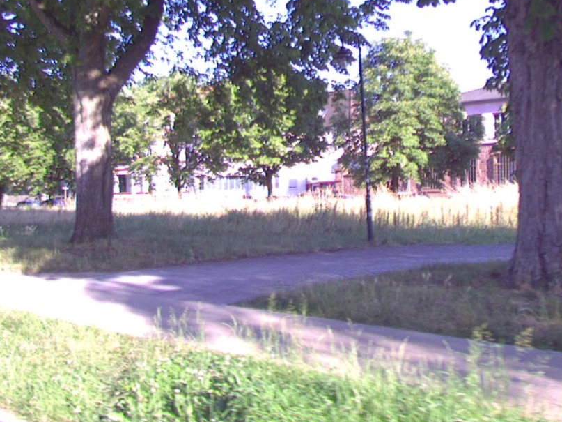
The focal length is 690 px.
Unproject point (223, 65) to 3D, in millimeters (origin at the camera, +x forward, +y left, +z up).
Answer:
(17809, 1451, 3638)

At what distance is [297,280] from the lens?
1008 centimetres

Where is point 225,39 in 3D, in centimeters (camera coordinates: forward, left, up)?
(1460, 115, 352)

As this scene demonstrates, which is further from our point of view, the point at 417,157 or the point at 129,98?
the point at 417,157

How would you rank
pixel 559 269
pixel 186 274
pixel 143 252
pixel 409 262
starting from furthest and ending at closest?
pixel 143 252
pixel 186 274
pixel 409 262
pixel 559 269

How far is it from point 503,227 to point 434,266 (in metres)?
7.98

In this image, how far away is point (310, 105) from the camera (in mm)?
16369

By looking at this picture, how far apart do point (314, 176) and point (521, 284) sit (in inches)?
2519

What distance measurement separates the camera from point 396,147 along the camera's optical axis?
37.9m

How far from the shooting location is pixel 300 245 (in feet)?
45.3

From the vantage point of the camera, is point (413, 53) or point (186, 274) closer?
point (186, 274)

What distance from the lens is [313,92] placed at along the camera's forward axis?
48.5ft

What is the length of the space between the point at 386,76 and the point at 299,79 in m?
23.7

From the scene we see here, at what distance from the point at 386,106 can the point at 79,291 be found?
93.3 ft

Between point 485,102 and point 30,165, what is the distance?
3985 centimetres

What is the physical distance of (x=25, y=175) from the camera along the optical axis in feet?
206

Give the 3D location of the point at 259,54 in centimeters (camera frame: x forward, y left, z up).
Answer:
(1577, 47, 347)

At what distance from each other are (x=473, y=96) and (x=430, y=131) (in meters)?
16.3

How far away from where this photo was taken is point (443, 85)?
36878 mm

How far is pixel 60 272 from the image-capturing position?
12.6 meters

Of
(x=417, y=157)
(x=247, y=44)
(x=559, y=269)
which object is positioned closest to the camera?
(x=559, y=269)

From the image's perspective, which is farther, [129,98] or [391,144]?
[391,144]

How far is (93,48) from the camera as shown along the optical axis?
48.1ft
